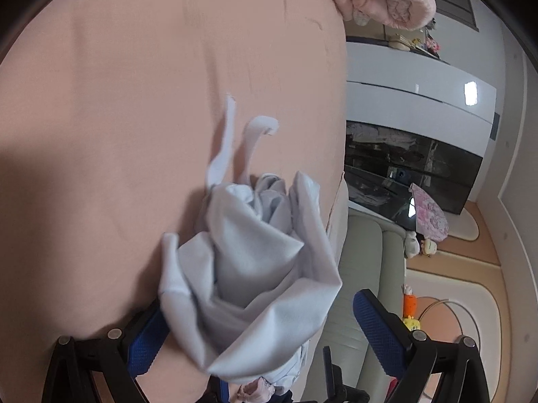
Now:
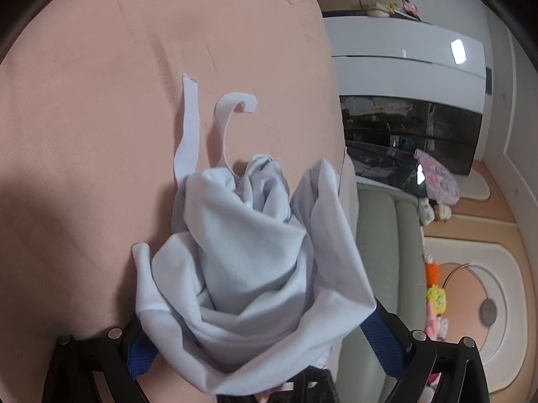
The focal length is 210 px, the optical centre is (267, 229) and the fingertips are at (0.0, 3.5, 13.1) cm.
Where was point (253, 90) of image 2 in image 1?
[277, 112]
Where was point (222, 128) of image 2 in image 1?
[249, 149]
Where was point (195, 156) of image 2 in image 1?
[224, 168]
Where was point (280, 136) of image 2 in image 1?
[291, 157]
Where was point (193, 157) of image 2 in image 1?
[222, 169]
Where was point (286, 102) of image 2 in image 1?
[301, 125]
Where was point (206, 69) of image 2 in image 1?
[244, 90]
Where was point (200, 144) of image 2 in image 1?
[229, 159]
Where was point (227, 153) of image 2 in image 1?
[249, 172]
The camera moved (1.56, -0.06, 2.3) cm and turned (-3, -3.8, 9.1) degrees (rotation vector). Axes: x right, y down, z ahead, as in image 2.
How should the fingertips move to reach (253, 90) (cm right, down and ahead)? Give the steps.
Match in image 1: (277, 112)
Lens distortion: too large to triangulate
Estimated depth ≈ 17.3 cm
Right of the camera ≈ -1.3 cm
Down from the camera ≈ -13.7 cm
Offset = (right, down, depth) - fingertips = (-1.3, -13.7, 17.3) - (0.0, 3.5, 13.1) = (-1.3, -17.2, 4.2) cm
Between the fingers? no
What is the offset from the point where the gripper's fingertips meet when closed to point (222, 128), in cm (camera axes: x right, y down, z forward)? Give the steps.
Match in image 1: (249, 149)
Lens distortion: large, but it mostly cancels out here
Corrected for the turn = (249, 149) rotated by (3, 3.8, -9.1) degrees = (249, 140)
Parallax in x = 249 - 222 = 27 px
Pixels from centre = 249 - 267 = -18 px
Depth = (focal length * move right - pixels from centre * move ahead) / parallax = (210 * 1.56 - (-18) * 2.3) / 27 = (327.6 - (-41.4)) / 27 = 369 / 27 = 13.7 cm
Right of the camera ≈ -3.2 cm
Down from the camera ≈ -7.3 cm
Offset = (right, down, depth) - fingertips = (-3.2, -7.3, 13.7) - (0.0, 3.5, 13.1) = (-3.2, -10.8, 0.6) cm
Between the fingers? no
